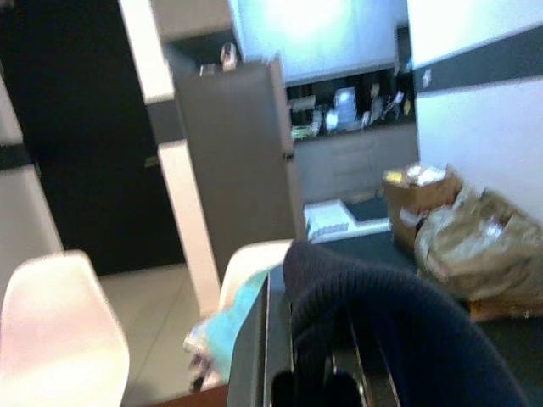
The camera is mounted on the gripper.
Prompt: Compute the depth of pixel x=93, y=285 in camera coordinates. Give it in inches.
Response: I'd estimate 42.5 in.

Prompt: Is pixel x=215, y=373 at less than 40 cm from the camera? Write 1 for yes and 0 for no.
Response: 0

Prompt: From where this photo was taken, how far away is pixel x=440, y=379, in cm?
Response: 7.2 cm, roughly.

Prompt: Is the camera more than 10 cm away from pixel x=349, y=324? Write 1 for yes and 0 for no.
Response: 0

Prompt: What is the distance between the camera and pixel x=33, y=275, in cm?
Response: 105.0 cm or so.

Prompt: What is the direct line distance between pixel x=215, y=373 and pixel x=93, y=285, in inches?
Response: About 24.0 in apart.

